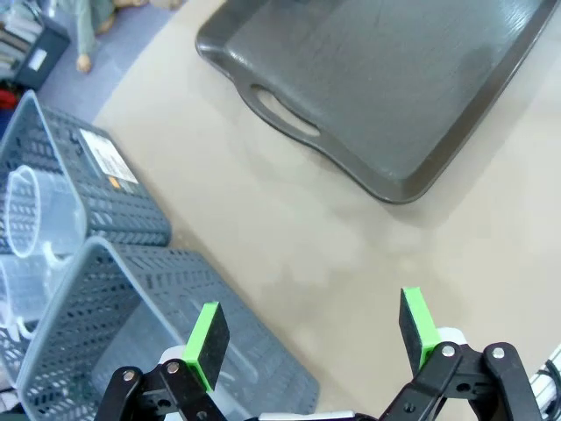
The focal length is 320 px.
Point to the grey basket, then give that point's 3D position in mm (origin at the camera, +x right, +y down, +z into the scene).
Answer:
(123,210), at (-146, -4, 266)

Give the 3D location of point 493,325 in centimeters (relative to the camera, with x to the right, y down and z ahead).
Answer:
(19.2, 10.0, 23.4)

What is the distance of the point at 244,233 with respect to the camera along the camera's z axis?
0.31 m

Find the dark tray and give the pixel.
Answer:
(386, 97)

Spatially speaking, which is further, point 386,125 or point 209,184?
point 209,184

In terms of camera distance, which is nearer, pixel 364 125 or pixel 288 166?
pixel 364 125

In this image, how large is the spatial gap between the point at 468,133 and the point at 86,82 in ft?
7.43

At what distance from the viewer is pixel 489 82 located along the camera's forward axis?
0.24 metres

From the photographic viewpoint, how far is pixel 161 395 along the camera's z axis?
0.09m

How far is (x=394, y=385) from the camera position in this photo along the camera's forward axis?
25.7 centimetres

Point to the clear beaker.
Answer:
(29, 214)

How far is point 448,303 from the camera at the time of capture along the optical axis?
0.818ft

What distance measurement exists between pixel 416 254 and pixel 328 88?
0.17 meters

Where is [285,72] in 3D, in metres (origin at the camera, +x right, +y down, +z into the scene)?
(0.002, -0.144, 0.300)

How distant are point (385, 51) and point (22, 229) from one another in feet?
1.45

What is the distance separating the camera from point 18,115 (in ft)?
0.86

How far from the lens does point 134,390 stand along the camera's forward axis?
0.08 metres

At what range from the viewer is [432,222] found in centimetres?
25.8

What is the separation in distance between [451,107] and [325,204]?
0.15 m
